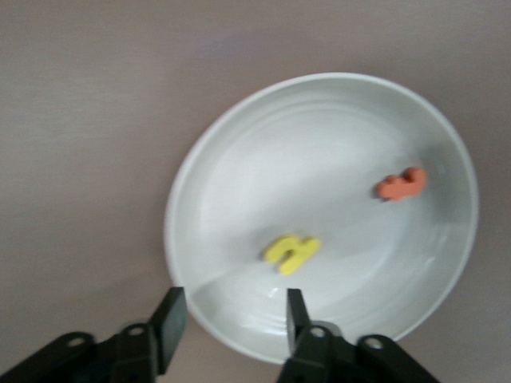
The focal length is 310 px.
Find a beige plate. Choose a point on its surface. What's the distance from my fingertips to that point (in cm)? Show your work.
Where the fingertips would meet: pixel (237, 305), depth ≈ 16.4 cm
Beige plate: pixel (239, 159), depth ≈ 19.5 cm
Forward = object depth - fingertip depth = 19.5 - 16.4 = 3.1 cm
Right of the fingertips ≈ -0.1 cm
Down from the fingertips ≈ -8.1 cm
Total distance = √(forward² + right² + down²) = √(3.1² + (-0.1)² + (-8.1)²) = 8.7 cm
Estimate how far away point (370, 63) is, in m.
0.193
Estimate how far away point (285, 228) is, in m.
0.213
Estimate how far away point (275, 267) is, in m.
0.220
